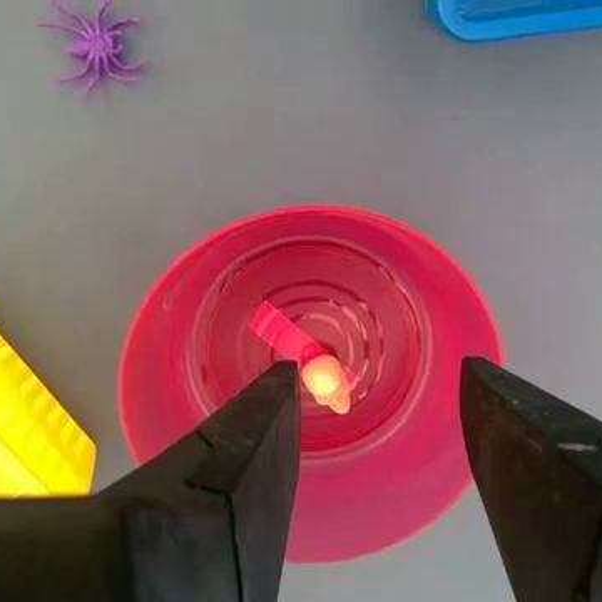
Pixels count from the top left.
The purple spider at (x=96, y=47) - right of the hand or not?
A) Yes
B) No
B)
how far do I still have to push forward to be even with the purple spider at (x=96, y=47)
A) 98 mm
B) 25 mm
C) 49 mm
A)
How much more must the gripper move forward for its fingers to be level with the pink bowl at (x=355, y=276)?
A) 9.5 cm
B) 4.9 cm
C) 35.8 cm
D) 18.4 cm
A)
